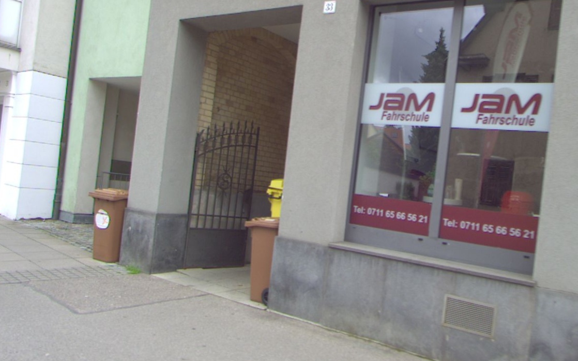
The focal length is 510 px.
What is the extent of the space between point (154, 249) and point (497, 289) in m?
4.37

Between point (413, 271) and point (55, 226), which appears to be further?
point (55, 226)

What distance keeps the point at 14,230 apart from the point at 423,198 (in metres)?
6.74

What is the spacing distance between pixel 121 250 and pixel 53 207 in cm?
395

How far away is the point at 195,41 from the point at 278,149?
2421 millimetres

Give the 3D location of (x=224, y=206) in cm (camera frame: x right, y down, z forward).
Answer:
(-92, 36, 761)

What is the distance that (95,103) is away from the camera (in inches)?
403

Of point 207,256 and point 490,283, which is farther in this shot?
point 207,256

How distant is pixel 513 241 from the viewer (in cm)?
414

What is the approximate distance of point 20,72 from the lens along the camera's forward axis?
10.4 meters

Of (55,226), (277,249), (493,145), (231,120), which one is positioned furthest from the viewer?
(55,226)

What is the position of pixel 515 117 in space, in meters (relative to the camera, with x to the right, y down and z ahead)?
(1.96, -0.53, 4.20)

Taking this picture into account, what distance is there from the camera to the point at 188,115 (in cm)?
700

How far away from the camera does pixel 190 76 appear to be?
22.8ft

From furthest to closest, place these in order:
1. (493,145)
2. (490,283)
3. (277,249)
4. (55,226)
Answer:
(55,226) > (277,249) > (493,145) > (490,283)

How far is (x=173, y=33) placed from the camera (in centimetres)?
681

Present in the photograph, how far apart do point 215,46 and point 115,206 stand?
247 centimetres

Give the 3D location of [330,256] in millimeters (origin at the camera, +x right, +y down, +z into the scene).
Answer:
(416, 725, 5009)

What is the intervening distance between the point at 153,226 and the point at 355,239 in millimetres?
2858

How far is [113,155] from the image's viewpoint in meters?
11.3

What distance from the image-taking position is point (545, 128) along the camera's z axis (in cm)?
406

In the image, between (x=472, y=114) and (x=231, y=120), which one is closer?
(x=472, y=114)

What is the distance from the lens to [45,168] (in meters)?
10.3
